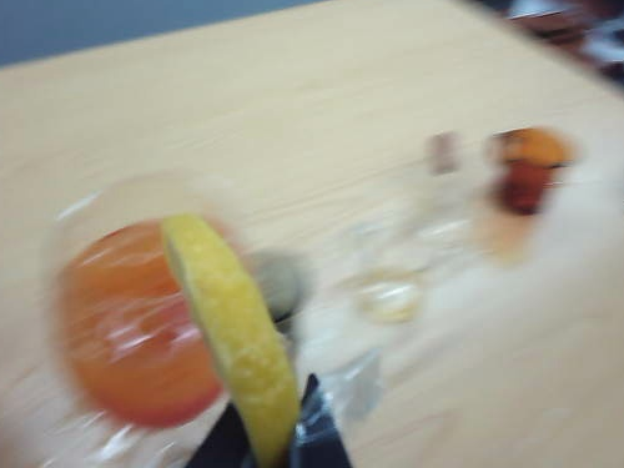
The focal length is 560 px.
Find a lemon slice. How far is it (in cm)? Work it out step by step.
Position in the image: (230, 312)
Edge pixels: (186, 215), (287, 443)
Span in the image = sqrt((287 - 186)^2 + (443 - 215)^2) = 249 px
Actual span ≈ 4.0 cm
Distance = focal length * actual span / span in the image = 560 * 4.0 / 249 = 9.0 cm
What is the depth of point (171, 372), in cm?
20.7
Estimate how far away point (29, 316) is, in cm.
40.3
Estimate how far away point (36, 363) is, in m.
0.38
